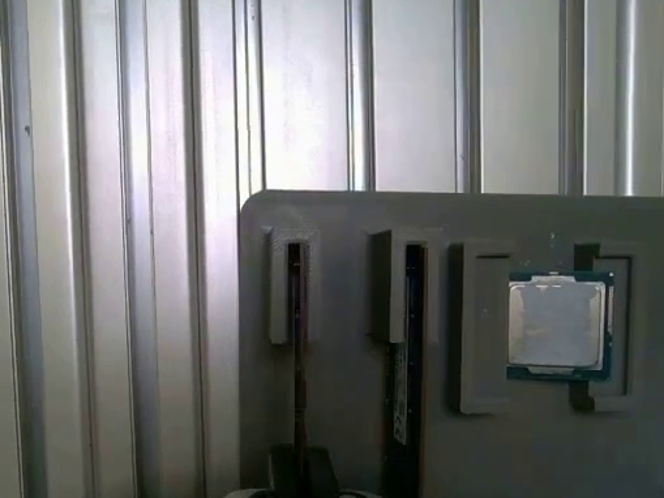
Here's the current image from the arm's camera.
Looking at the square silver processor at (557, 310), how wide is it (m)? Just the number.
0.031
